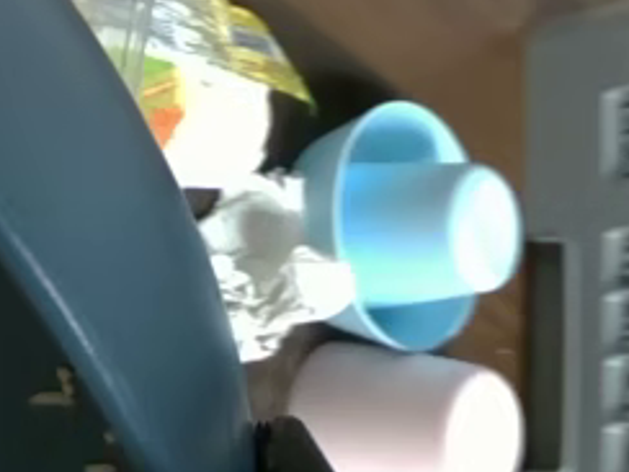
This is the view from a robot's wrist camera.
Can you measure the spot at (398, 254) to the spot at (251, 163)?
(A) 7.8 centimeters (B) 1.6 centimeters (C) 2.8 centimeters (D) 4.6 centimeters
A
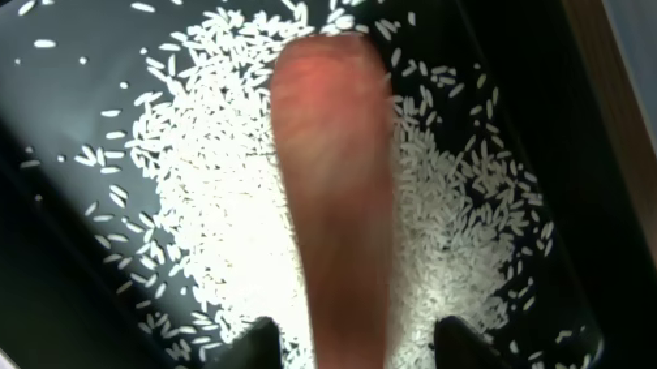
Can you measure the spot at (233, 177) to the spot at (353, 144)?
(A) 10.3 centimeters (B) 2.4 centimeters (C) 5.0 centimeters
C
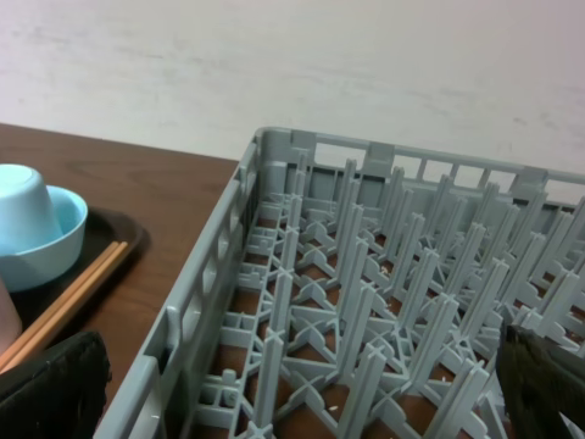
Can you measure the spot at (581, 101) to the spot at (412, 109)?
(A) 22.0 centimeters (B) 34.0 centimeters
A
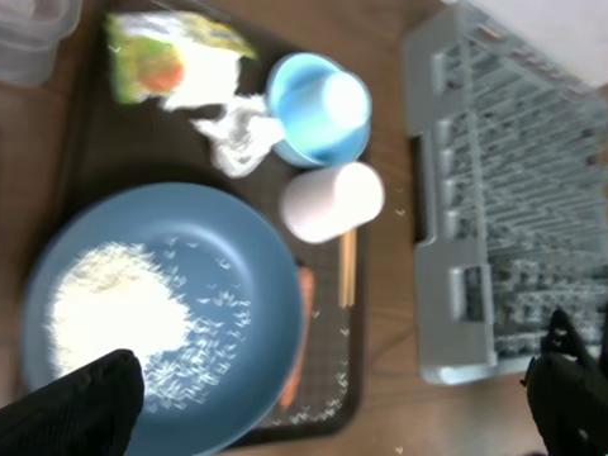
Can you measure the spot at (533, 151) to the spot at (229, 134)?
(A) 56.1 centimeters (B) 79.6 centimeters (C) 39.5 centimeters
A
